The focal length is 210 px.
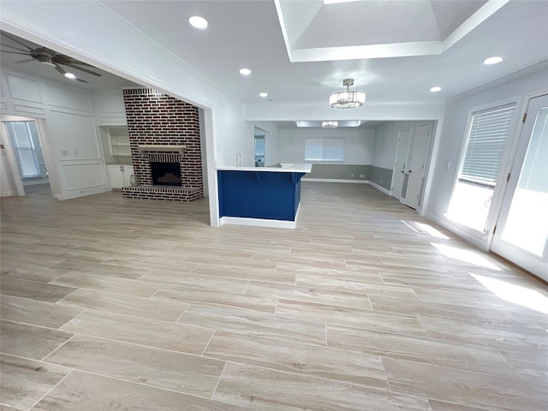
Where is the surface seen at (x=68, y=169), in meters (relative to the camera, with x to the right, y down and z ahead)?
(-5.62, -1.00, 5.81)

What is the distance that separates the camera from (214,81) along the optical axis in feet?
11.4

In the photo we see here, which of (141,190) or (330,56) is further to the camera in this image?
(141,190)

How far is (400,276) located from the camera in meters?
2.43

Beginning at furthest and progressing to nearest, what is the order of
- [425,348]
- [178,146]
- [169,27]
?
[178,146] → [169,27] → [425,348]

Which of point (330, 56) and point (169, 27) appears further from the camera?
point (330, 56)

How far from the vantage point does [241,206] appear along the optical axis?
411 cm

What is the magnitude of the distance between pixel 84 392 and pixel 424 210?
594 cm

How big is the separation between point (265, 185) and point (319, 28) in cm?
232

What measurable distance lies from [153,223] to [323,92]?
4.08 m

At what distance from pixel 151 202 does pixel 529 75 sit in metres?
7.30

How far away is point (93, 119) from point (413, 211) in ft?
31.1

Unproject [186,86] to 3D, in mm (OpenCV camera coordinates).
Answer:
(-1190, -1619, 2877)

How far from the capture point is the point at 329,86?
11.8 feet

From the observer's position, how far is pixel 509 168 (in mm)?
2908

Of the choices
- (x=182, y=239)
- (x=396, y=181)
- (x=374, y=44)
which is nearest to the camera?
(x=374, y=44)

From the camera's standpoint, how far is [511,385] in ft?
4.29

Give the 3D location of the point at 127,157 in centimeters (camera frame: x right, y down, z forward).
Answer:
(-500, -165, 723)

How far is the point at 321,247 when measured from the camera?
10.4 ft

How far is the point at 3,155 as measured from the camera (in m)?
5.70

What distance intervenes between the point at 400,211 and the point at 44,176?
12.0 meters

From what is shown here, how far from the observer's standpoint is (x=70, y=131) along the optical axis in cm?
590

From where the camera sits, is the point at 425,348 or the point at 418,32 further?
the point at 418,32
